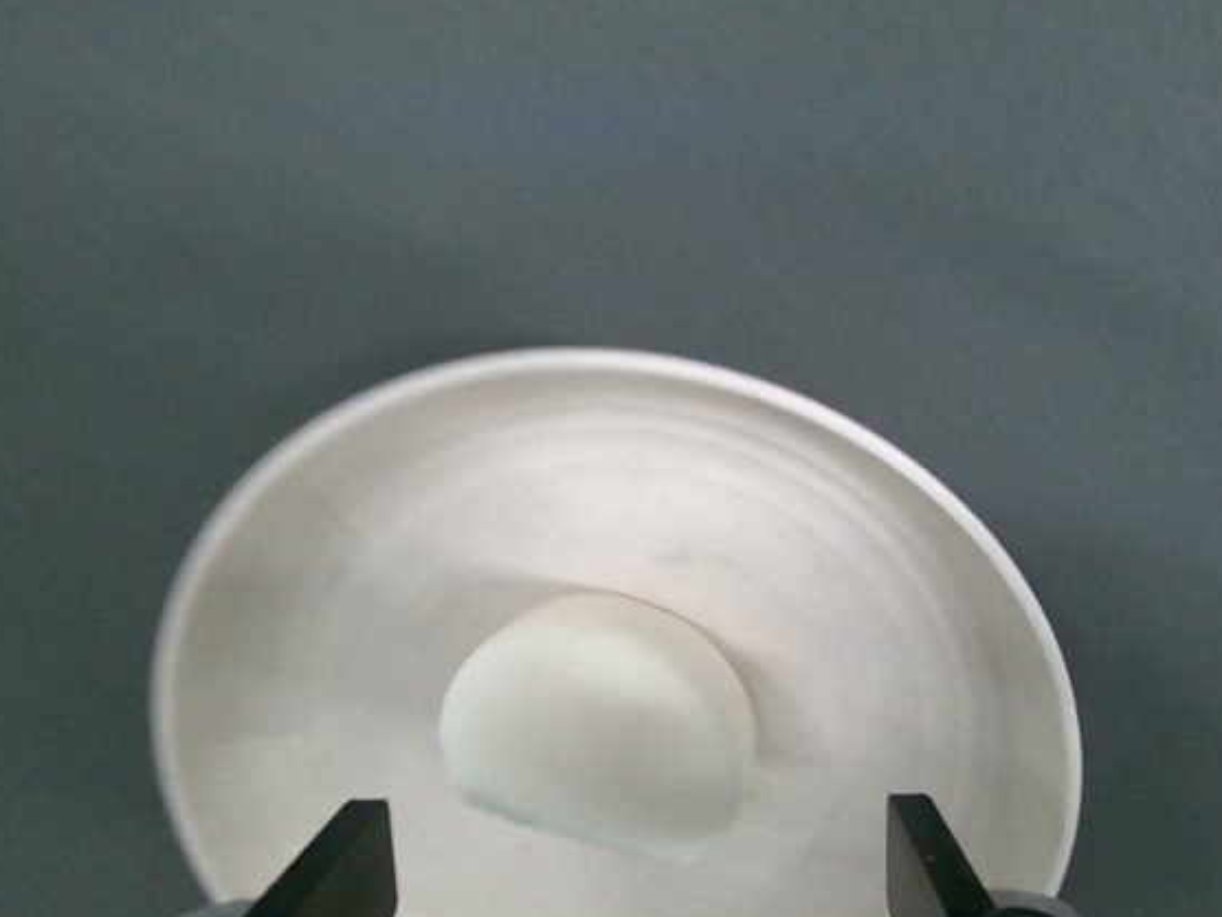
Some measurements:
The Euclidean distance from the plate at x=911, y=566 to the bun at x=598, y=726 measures 3 in.
